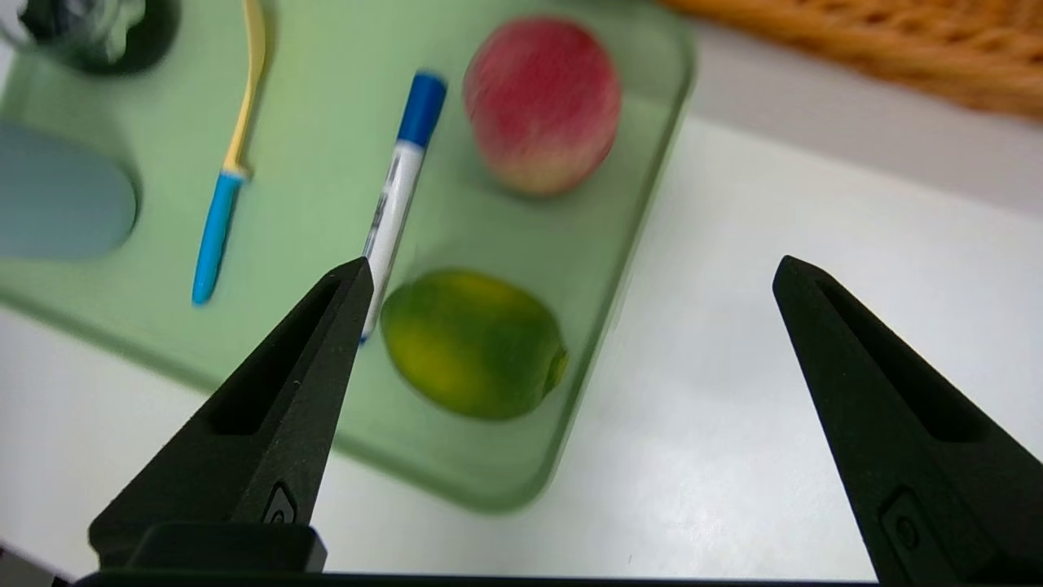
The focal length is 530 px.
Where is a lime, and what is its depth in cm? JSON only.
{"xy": [472, 343], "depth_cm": 21.5}
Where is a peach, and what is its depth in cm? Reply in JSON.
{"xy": [540, 103], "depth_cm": 21.0}
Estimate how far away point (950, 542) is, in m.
0.071
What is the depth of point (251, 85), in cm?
29.5
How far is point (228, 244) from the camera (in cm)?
29.9
